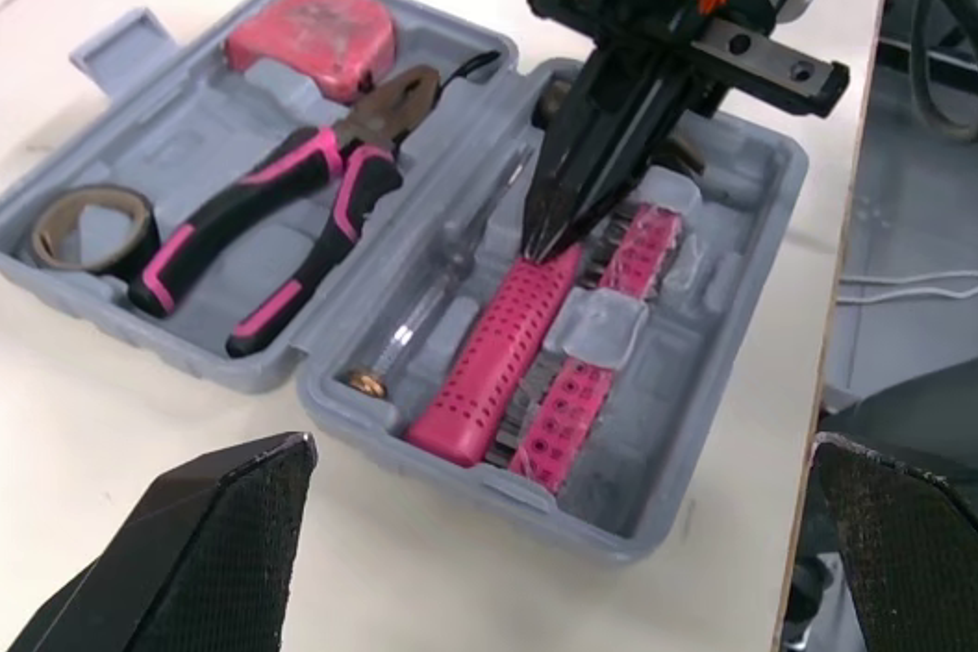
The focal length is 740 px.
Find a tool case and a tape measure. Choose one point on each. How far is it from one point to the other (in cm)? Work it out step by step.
Tool case: pixel (728, 252), depth ≈ 27.2 cm
Tape measure: pixel (312, 41), depth ≈ 30.5 cm
Offset in the image plane ≈ 18.9 cm
Depth offset = 30.5 - 27.2 = 3.3 cm
Distance = √(offset in the image plane² + depth offset²) = √(18.9² + 3.3²) = 19.2 cm
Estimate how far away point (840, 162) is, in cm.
32.1
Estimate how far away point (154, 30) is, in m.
0.290
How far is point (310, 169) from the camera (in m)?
0.273
